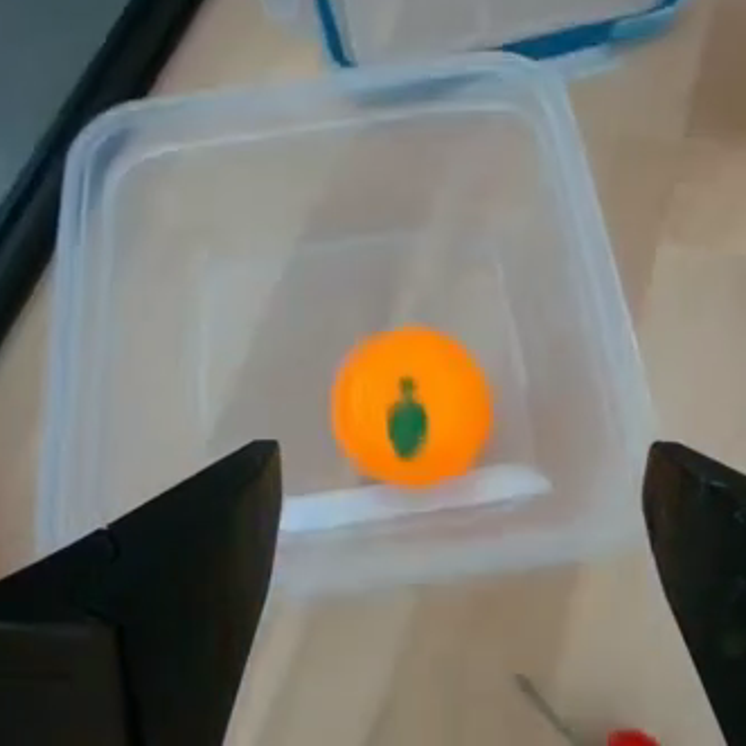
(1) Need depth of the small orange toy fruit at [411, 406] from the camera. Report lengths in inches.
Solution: 8.6 in
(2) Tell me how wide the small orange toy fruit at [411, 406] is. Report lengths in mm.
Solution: 50 mm
